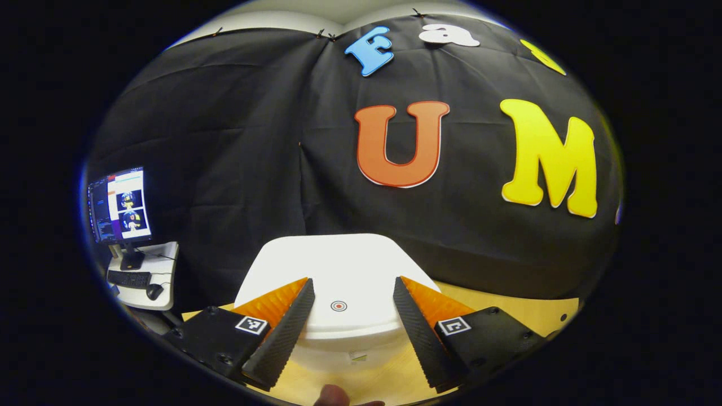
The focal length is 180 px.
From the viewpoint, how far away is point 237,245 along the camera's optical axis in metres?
0.68

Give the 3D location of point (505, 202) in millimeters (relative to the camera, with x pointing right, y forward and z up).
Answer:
(353, 335, 14)

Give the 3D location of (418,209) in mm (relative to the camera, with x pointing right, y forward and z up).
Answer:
(162, 491, -6)

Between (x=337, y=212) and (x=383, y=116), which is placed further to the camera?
(x=337, y=212)

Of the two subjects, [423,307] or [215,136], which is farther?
[215,136]

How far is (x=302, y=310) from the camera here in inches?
4.26

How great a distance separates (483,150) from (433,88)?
27.1cm

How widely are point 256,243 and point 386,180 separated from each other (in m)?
0.67

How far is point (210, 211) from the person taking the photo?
0.58 metres

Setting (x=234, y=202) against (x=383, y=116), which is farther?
(x=234, y=202)

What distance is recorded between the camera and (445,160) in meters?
0.42

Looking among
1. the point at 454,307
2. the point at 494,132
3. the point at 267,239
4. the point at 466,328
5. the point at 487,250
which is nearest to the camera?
the point at 466,328

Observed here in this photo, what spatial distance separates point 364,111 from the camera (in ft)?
1.80

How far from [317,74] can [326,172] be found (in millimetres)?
562

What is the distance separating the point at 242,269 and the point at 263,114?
2.722 ft

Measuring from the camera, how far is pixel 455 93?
0.36 m

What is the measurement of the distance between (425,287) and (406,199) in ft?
1.33

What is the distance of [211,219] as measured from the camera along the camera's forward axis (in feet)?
1.94

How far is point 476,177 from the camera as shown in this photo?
1.237 ft

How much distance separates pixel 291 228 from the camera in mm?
803

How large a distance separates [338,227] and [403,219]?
282 mm

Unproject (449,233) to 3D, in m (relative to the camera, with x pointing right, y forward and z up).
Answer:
(0.240, 0.443, -0.080)

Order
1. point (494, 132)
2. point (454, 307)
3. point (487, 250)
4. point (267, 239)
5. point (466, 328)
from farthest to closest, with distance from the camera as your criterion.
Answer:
point (267, 239)
point (487, 250)
point (494, 132)
point (454, 307)
point (466, 328)
